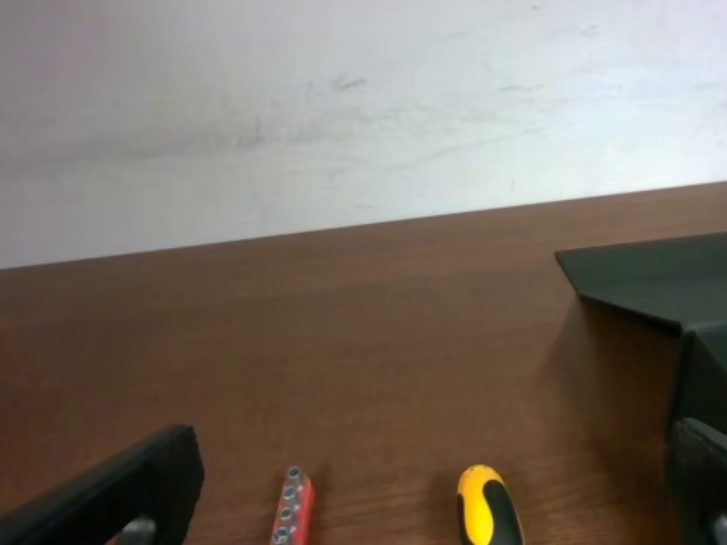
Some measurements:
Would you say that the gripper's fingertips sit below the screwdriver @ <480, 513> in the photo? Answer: No.
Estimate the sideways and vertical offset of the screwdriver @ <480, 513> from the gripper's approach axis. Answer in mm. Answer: Shift 22 millimeters right and 136 millimeters down.
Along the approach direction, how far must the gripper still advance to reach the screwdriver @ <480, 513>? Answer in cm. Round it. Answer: That'd be 9 centimeters.
